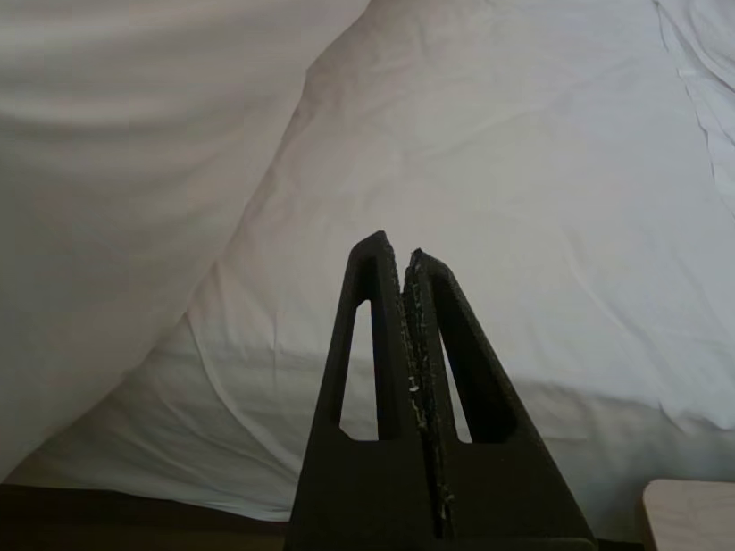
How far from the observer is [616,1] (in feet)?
3.027

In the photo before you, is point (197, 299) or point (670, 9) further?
point (670, 9)

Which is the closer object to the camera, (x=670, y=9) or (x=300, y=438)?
(x=300, y=438)

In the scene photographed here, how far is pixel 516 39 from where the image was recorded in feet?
2.532

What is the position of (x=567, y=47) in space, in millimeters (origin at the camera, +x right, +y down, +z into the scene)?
(269, -307, 783)

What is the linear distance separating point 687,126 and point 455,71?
268 mm

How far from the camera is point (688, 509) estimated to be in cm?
39.9

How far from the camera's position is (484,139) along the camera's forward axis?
613mm

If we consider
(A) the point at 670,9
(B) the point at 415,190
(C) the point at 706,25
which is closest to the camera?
(B) the point at 415,190

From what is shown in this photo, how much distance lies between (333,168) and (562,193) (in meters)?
0.219

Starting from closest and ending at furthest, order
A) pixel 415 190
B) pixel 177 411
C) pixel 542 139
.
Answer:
pixel 177 411, pixel 415 190, pixel 542 139

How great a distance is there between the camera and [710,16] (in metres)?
0.781

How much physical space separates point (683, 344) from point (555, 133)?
0.278 metres

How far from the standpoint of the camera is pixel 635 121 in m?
0.644

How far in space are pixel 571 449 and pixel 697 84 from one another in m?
0.506

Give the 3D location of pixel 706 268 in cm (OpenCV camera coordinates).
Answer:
(28.4, -0.6, 48.3)

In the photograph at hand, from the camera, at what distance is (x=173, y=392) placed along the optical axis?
0.464 meters

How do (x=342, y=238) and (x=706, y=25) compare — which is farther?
(x=706, y=25)

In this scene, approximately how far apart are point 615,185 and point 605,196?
0.022 m

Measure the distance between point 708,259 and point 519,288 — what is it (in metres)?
0.169

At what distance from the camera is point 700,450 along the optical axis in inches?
17.21

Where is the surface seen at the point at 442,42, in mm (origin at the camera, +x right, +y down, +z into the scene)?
(96, -301, 749)

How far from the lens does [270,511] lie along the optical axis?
559 millimetres
